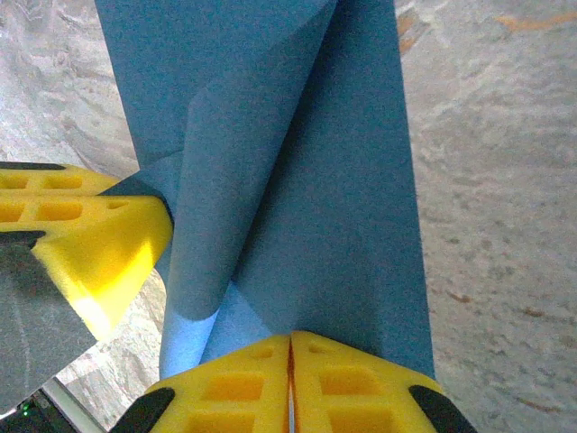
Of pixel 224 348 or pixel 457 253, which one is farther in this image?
pixel 224 348

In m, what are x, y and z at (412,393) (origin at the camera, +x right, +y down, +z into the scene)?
(0.021, 0.031, 0.061)

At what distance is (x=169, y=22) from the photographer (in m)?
0.094

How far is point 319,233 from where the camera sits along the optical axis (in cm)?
7.8

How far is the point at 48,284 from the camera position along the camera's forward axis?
0.278 feet

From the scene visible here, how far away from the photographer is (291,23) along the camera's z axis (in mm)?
70

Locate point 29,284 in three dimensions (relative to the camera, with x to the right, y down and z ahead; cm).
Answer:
(-6.2, 1.6, 8.3)

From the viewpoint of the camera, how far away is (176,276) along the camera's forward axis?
0.339 feet

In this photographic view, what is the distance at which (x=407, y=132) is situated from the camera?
0.202 feet

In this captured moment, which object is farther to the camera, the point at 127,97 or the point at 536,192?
the point at 127,97

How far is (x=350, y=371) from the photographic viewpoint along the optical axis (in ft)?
0.233

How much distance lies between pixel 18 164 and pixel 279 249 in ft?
0.301

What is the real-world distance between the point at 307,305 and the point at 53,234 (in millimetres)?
63

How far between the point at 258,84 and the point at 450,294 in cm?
5.7

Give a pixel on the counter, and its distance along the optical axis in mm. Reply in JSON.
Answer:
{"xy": [505, 225], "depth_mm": 56}

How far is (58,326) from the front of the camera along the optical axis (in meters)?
0.091

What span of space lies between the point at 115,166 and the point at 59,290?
2.53 inches

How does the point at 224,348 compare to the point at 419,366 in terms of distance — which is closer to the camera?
the point at 419,366
